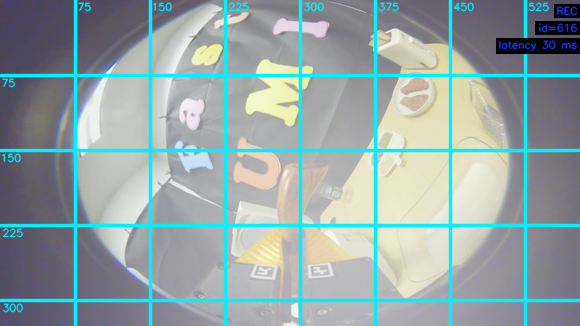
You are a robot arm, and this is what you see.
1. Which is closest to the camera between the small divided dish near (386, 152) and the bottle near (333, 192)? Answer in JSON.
{"answer": "small divided dish"}
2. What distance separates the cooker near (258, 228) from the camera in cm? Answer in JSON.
{"answer_cm": 30.6}
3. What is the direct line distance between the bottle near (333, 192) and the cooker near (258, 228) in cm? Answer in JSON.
{"answer_cm": 36.2}
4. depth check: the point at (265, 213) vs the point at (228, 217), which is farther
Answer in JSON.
{"answer": "point at (228, 217)"}
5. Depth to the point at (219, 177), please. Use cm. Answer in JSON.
{"answer_cm": 89.4}
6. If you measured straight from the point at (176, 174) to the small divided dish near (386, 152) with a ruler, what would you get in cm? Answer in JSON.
{"answer_cm": 141.4}
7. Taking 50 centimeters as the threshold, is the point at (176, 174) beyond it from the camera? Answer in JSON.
{"answer": true}
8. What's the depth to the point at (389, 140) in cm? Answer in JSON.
{"answer_cm": 44.9}
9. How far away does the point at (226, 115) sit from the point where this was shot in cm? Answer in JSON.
{"answer_cm": 72.6}
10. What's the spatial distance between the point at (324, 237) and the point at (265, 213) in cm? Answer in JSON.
{"answer_cm": 21.9}
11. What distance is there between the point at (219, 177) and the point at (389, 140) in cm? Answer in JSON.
{"answer_cm": 98.5}
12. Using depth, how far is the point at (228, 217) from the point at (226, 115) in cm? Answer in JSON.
{"answer_cm": 75.9}
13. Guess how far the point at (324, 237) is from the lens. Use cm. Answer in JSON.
{"answer_cm": 10.1}
